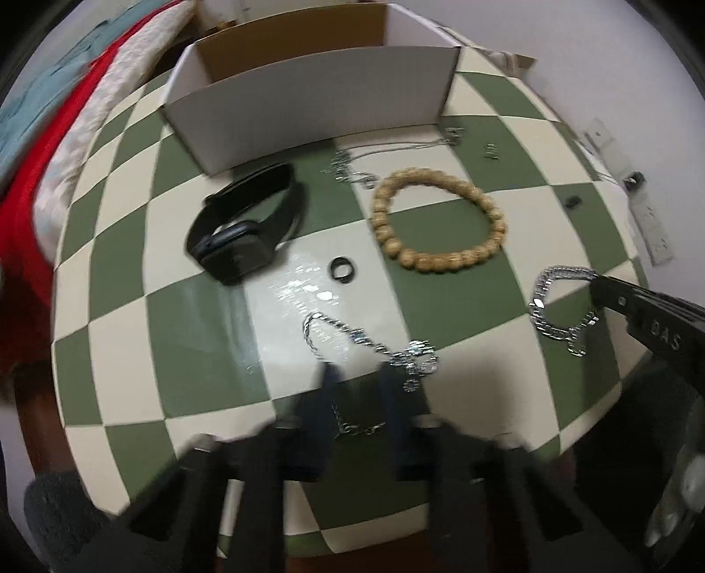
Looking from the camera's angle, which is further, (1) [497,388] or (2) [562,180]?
(2) [562,180]

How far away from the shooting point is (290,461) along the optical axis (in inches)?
2.70

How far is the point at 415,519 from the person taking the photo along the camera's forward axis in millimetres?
108

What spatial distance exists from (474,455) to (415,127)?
20.0 cm

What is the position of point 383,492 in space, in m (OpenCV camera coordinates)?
(0.014, 0.099, 0.113)

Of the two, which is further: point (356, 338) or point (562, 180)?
point (562, 180)

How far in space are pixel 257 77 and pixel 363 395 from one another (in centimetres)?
17.3

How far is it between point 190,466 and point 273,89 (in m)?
0.17

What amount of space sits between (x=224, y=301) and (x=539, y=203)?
0.710 feet

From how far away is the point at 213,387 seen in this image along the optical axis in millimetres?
125

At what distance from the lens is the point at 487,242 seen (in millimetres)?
140

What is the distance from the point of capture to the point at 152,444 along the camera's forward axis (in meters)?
0.12

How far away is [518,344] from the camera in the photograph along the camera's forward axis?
0.428ft

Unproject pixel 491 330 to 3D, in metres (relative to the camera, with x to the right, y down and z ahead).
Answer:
(0.073, 0.017, 0.133)

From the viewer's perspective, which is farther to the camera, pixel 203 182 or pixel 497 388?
pixel 203 182

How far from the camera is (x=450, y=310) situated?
5.32 inches

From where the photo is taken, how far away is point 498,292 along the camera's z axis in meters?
0.14
